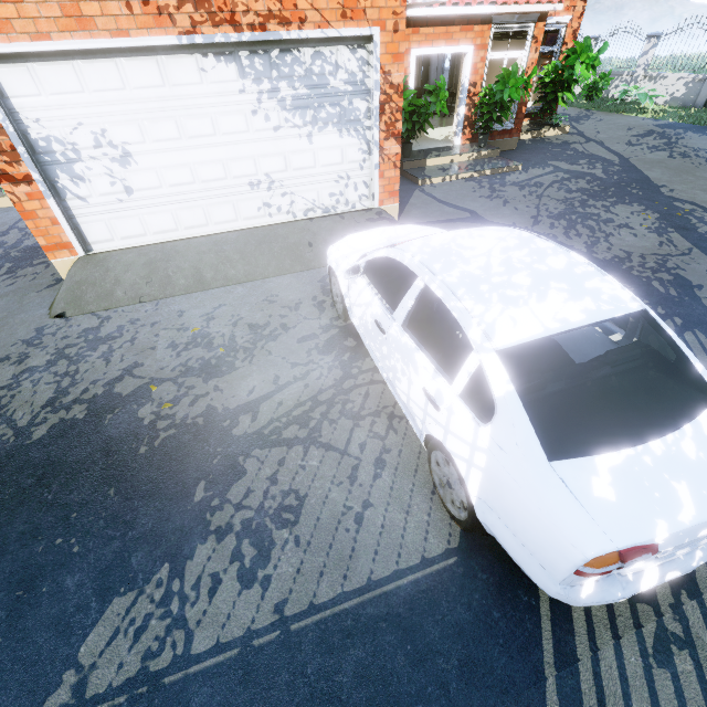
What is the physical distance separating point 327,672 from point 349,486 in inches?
45.0

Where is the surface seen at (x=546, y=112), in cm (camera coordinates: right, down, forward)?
(654, -818, 1198)

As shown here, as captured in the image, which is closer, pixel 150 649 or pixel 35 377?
pixel 150 649

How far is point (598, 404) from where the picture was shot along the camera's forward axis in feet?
6.91

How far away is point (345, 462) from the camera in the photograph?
10.1 ft

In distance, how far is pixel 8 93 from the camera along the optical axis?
4.44 meters

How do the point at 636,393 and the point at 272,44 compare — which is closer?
the point at 636,393

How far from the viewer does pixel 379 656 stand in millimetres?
2084

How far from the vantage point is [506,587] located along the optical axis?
232 centimetres

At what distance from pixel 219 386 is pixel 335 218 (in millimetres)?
4087

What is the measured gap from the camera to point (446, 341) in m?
3.41

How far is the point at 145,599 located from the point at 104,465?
1307 millimetres

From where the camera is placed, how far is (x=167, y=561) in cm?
252

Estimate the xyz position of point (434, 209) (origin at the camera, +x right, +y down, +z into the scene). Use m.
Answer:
(1.74, -3.08, 7.56)

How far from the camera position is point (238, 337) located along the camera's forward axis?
446 centimetres

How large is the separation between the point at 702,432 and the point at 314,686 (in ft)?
8.42

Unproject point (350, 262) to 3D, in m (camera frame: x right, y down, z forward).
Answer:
(-0.03, -1.00, 3.90)

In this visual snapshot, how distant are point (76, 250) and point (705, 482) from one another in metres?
7.58

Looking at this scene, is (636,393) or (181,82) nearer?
(636,393)

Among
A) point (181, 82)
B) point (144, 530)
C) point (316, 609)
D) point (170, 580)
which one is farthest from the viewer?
point (181, 82)

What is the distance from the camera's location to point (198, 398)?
3705 mm

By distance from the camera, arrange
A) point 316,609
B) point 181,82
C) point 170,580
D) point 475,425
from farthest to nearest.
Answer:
point 181,82 > point 170,580 > point 316,609 > point 475,425

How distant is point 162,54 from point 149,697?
21.7ft
